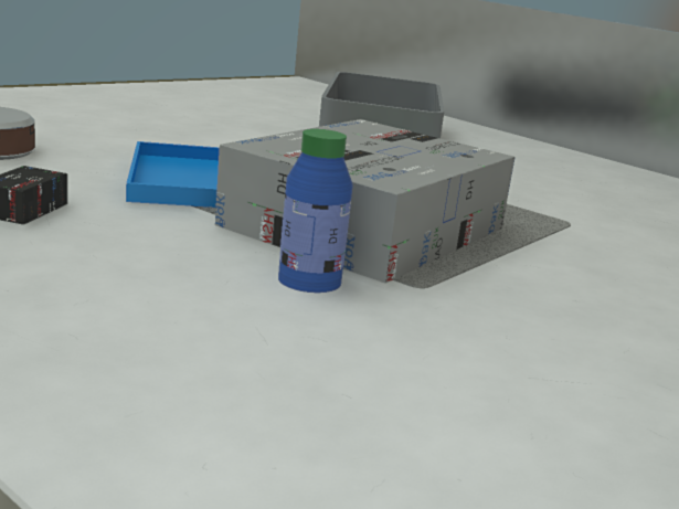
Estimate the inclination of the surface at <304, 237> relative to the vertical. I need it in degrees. 0
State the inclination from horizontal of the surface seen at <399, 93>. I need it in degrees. 90
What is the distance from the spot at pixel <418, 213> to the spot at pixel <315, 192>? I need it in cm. 10.1
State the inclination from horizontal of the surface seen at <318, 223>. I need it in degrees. 90
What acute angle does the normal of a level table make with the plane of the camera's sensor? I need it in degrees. 19
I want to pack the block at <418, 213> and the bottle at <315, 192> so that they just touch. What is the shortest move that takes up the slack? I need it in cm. 1.3
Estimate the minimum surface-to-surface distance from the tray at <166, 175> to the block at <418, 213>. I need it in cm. 0.6
